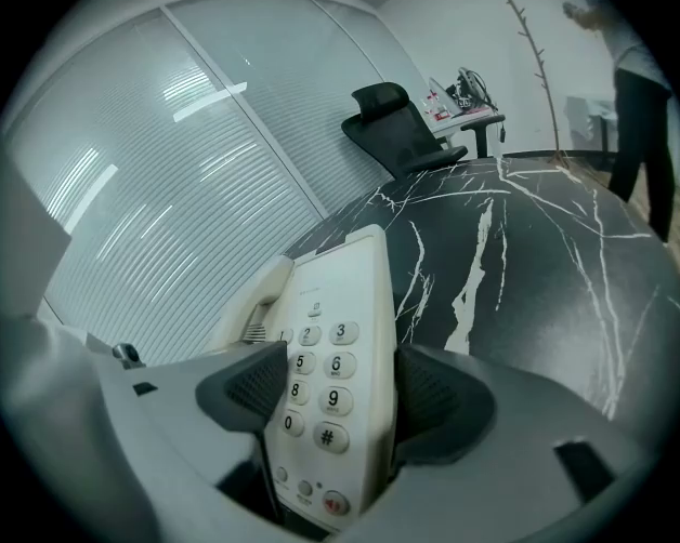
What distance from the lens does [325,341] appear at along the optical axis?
98 millimetres

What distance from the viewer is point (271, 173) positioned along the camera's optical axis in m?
0.535

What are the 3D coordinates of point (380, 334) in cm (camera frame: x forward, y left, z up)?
(8.4, -2.2, -3.4)

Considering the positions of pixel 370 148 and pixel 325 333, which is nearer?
pixel 325 333

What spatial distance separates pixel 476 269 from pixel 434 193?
220 mm

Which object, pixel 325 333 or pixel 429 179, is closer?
pixel 325 333

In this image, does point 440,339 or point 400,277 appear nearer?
point 440,339

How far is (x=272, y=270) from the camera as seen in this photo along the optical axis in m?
0.166

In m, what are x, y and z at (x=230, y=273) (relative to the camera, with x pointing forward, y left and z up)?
(0.510, 0.383, -0.008)

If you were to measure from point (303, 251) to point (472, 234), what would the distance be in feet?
1.302

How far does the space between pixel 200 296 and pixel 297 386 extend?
0.579 m

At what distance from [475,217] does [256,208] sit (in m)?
0.624

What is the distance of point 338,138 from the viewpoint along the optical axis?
65.9 centimetres

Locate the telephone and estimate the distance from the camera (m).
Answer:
(326, 351), 0.095 m

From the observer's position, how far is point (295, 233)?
63.3 centimetres

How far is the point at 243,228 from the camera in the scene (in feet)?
1.698

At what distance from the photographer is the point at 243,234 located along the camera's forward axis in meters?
0.521

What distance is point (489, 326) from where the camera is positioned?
0.291ft
